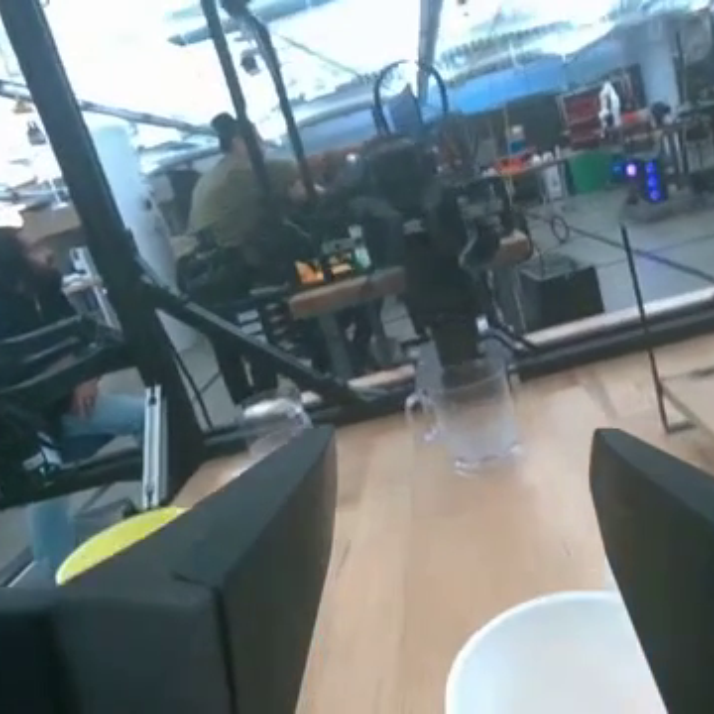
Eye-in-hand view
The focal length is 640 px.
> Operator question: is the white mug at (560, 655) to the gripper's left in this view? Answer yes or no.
no
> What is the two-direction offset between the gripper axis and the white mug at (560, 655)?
right: 4.7 centimeters, then down: 14.1 centimeters
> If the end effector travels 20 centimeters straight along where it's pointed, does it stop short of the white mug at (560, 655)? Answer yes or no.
no
